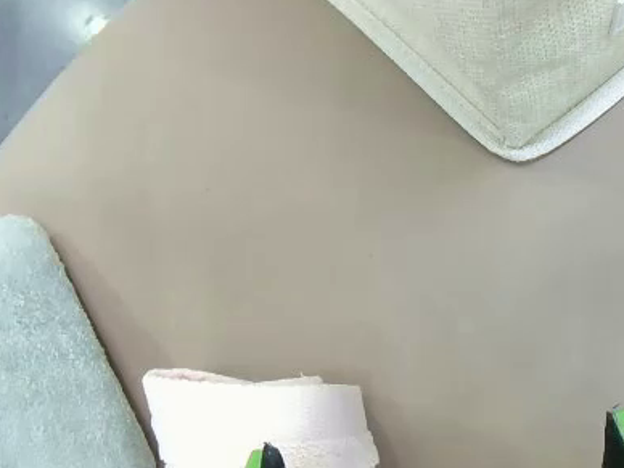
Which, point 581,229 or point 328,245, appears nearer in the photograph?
point 581,229

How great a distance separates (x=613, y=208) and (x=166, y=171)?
0.723 ft

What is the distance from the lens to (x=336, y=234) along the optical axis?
0.263 meters

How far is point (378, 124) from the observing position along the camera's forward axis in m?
0.266

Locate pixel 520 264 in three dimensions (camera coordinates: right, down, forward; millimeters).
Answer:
(87, 12, 233)

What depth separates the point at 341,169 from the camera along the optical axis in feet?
0.879

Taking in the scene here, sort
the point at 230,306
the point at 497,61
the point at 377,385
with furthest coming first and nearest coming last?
1. the point at 230,306
2. the point at 377,385
3. the point at 497,61

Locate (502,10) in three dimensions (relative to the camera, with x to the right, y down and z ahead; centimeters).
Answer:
(4.9, -6.0, 14.1)

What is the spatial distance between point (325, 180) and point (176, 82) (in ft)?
0.361

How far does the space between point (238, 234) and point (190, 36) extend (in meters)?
0.123

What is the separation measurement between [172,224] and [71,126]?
10.6 cm

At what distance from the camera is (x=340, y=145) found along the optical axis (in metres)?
0.271

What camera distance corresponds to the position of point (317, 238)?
266mm

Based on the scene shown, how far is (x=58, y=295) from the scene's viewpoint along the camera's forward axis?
278 millimetres

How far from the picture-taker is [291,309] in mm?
264

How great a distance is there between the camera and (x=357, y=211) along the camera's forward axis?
10.31 inches

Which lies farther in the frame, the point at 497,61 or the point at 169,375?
the point at 169,375

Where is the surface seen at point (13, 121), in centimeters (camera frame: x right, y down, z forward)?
(-94.7, -36.3, 165.7)

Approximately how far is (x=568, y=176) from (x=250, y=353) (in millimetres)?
165

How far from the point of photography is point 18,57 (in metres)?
1.720

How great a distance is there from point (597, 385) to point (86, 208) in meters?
0.280

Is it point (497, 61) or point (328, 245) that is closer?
point (497, 61)

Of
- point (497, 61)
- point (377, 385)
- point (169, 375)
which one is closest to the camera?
point (497, 61)
